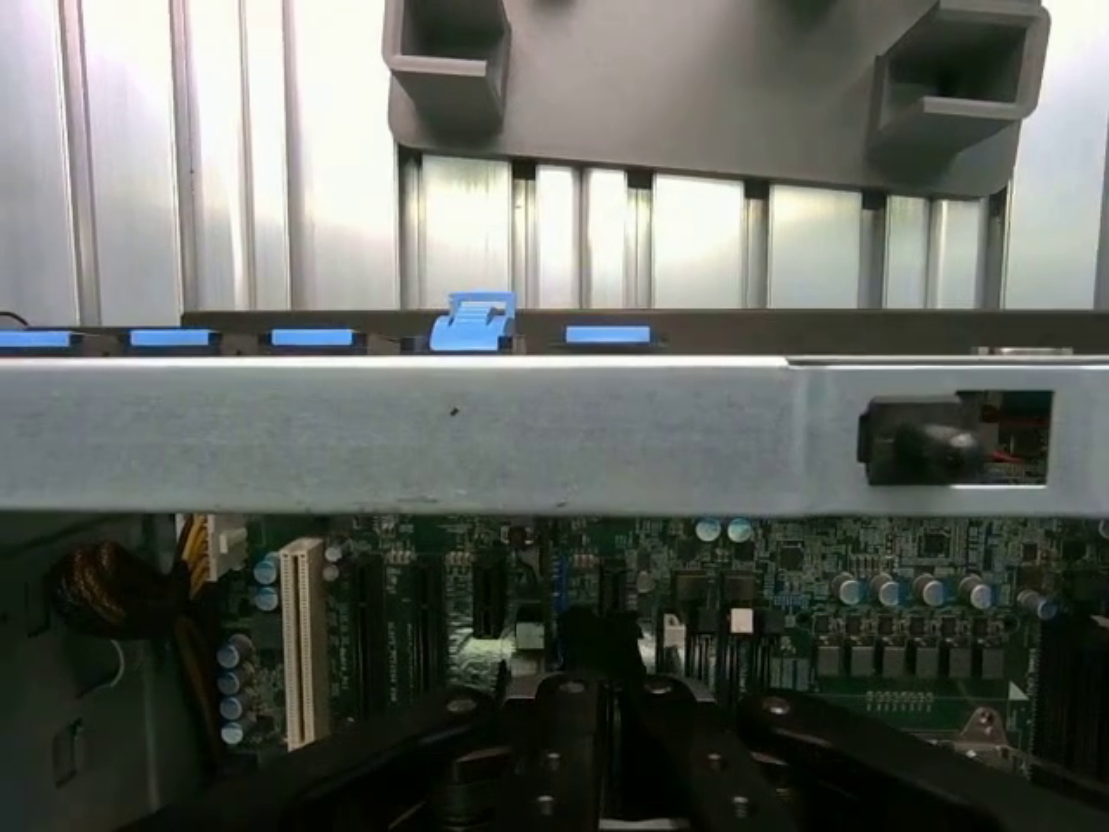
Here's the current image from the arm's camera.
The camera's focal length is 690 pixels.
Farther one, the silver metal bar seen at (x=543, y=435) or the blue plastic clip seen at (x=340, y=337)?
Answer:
The blue plastic clip sits farther back.
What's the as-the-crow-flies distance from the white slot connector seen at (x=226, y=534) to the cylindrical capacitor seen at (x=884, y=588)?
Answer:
roughly 20.6 centimetres
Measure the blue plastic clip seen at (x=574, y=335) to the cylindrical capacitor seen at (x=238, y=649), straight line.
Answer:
My estimate is 19.5 centimetres.
